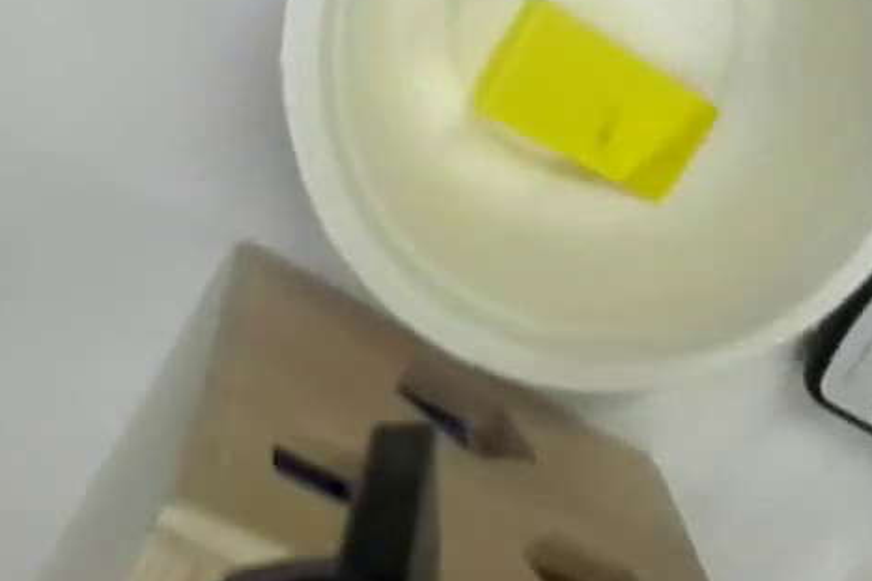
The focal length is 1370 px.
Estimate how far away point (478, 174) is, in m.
0.359
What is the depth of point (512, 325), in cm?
33.4
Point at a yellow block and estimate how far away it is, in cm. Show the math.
Pixel: (572, 94)
Endpoints: (497, 47), (687, 162)
Apparent span = sqrt((687 - 497)^2 + (162 - 47)^2) = 222 px
Real span ≈ 6.0 cm
Depth = focal length * real span / apparent span = 1370 * 6.0 / 222 = 37.0 cm
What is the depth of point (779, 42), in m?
0.362
